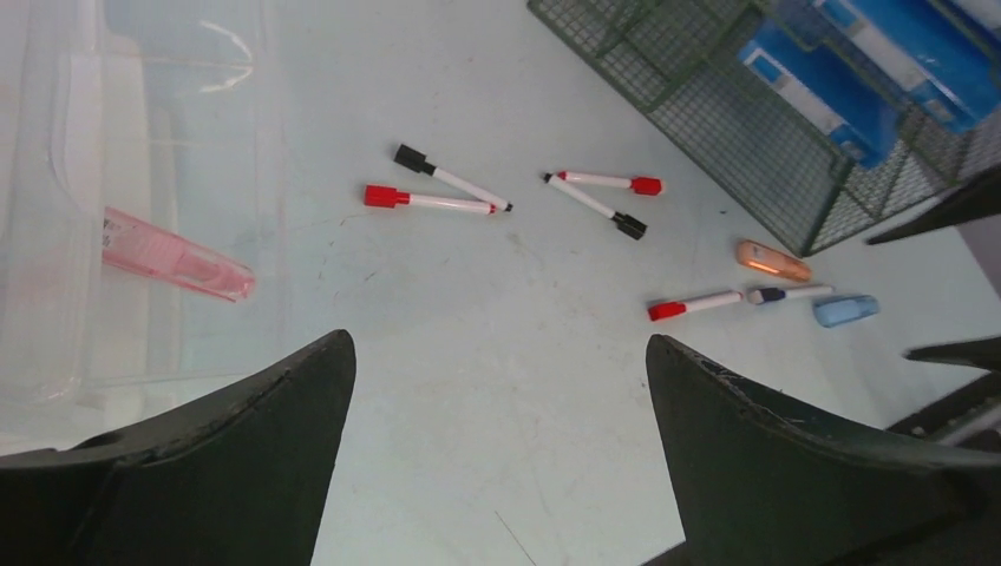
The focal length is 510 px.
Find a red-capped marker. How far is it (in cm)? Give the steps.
Location: (384, 197)
Edges: (365, 195), (493, 205)
Apparent span = sqrt((493 - 365)**2 + (205 - 195)**2) = 128 px
True span ~ 10.4 cm
Depth = focal length * true span / apparent span = 510 * 10.4 / 128 = 41.4 cm
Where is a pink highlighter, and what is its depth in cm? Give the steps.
Location: (148, 250)
Edges: (166, 280), (183, 239)
Apparent span = sqrt((183 - 166)**2 + (280 - 239)**2) = 44 px
True span ~ 2.3 cm
Depth = focal length * true span / apparent span = 510 * 2.3 / 44 = 26.7 cm
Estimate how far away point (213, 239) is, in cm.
35.1
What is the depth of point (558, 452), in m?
0.38
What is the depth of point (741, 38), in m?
0.50
